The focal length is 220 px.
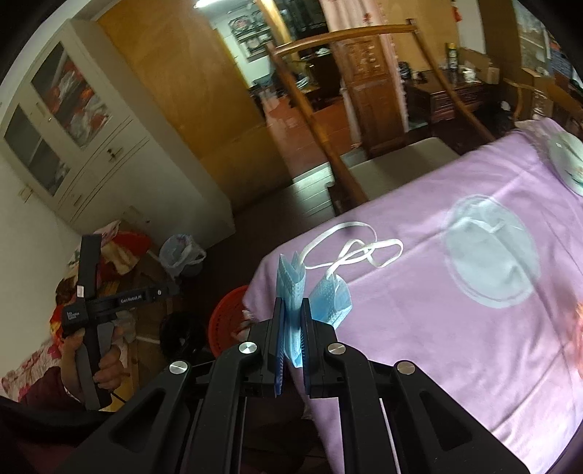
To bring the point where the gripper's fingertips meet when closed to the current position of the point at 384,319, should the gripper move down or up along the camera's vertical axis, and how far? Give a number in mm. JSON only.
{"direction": "down", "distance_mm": 38}

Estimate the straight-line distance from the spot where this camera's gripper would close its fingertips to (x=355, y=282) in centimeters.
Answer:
13.4

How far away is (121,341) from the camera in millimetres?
711

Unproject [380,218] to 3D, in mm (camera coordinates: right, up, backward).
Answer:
(113, 39, -273)

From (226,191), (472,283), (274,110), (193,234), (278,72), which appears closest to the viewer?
(472,283)

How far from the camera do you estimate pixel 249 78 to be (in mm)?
3393

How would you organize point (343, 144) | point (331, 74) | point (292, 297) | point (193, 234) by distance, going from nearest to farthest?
point (292, 297) → point (193, 234) → point (343, 144) → point (331, 74)

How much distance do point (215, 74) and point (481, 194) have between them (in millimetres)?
1430

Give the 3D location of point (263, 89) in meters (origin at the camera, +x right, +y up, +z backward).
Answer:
(-0.547, 2.951, -3.393)

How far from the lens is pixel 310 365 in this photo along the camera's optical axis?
7.1 centimetres

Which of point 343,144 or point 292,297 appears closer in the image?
point 292,297

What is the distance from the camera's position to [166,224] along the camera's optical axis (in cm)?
122.0

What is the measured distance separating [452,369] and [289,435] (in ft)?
3.068

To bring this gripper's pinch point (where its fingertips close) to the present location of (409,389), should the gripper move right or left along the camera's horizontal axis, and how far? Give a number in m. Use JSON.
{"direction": "right", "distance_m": 0.034}

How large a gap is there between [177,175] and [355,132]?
1466 mm

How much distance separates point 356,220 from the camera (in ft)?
0.931

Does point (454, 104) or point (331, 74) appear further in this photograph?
point (331, 74)

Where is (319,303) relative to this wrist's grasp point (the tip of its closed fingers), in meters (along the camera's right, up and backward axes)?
(0.016, 0.001, -0.011)

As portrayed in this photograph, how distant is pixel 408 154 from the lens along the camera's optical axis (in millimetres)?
659

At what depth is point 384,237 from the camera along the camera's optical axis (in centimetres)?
25.9

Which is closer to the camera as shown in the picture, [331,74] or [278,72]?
[278,72]

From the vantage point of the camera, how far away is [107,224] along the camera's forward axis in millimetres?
1018

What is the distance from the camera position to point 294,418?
792 millimetres

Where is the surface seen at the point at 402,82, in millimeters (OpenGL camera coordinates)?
(839, 1267, -1214)

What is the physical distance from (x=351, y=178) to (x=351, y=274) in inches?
12.46

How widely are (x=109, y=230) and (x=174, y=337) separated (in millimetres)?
668

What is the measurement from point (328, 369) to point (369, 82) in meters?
0.782
